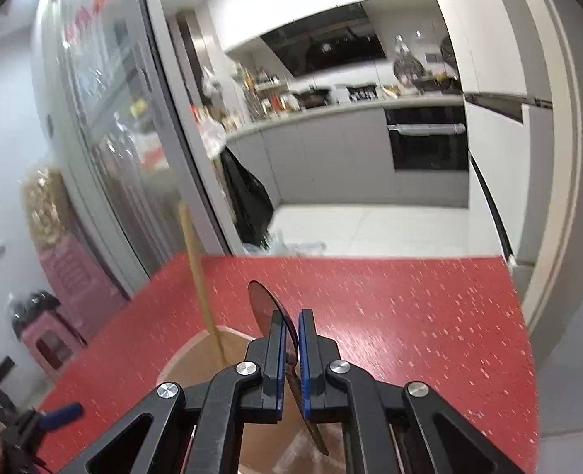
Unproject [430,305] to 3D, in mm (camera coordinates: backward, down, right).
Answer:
(-301, 90, 189)

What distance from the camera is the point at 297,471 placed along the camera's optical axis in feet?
0.51

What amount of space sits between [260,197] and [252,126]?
1339mm

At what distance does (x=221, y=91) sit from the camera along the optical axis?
2.10m

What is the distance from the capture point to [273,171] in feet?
7.30

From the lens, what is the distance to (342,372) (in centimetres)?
7.3

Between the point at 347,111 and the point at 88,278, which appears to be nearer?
the point at 88,278

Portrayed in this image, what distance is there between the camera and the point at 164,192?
2.417 feet

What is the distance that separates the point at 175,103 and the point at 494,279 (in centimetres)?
66.6

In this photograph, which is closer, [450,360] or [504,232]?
[450,360]

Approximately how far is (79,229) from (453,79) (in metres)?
2.54

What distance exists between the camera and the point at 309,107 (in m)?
1.91

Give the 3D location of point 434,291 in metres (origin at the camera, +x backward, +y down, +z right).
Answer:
(-0.319, 0.075, 0.206)

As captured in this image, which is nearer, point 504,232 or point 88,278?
point 504,232

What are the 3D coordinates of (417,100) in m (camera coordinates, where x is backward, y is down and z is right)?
(-1.337, -0.892, 0.808)

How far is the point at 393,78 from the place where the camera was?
1.71 m

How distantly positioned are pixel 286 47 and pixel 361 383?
2.43m

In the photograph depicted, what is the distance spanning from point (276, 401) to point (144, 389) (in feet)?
1.15

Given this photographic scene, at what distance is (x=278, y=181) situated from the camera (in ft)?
7.37

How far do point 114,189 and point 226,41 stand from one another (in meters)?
1.90

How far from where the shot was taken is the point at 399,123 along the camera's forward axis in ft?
4.84

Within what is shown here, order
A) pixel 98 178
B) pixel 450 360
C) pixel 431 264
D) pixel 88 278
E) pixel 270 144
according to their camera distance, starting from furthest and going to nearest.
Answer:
1. pixel 270 144
2. pixel 88 278
3. pixel 98 178
4. pixel 431 264
5. pixel 450 360

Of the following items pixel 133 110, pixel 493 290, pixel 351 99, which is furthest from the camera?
pixel 351 99
